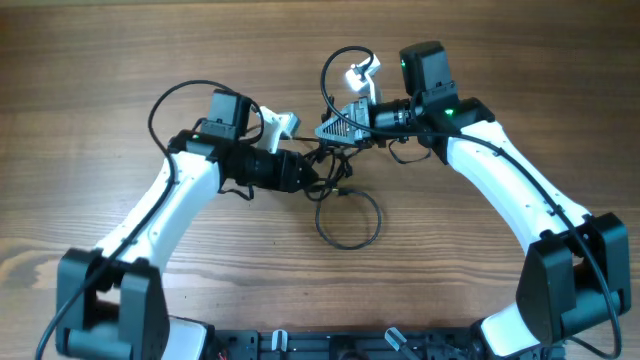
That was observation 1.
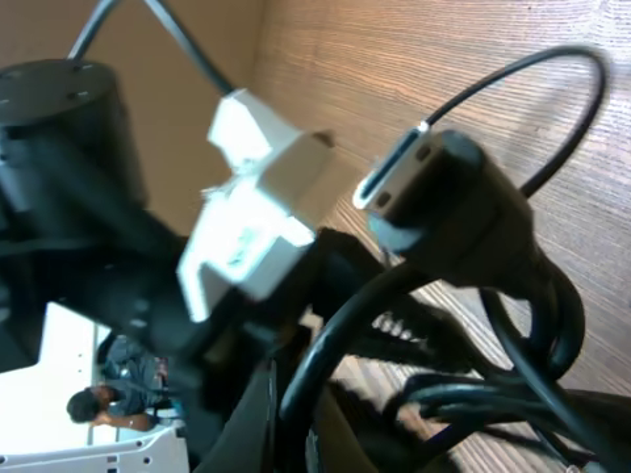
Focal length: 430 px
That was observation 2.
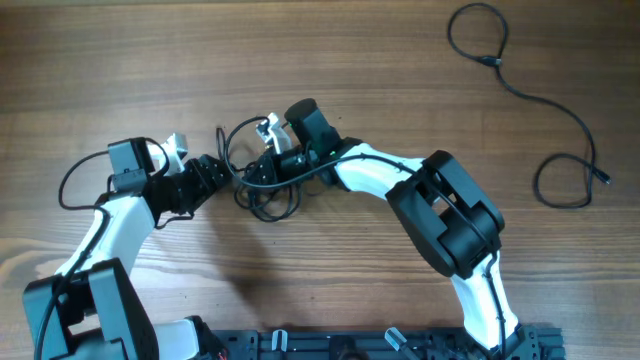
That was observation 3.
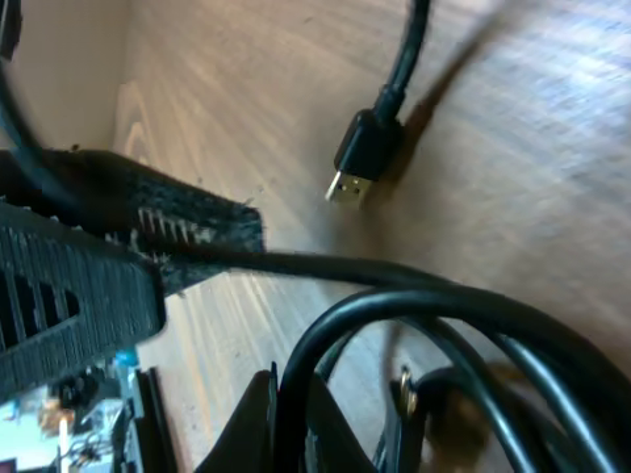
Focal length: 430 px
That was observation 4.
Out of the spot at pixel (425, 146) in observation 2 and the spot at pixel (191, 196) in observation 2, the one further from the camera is the spot at pixel (191, 196) in observation 2.
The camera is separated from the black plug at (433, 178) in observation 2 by 10 centimetres.
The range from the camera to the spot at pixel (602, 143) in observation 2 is 24 centimetres.
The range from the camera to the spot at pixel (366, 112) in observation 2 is 45 centimetres.
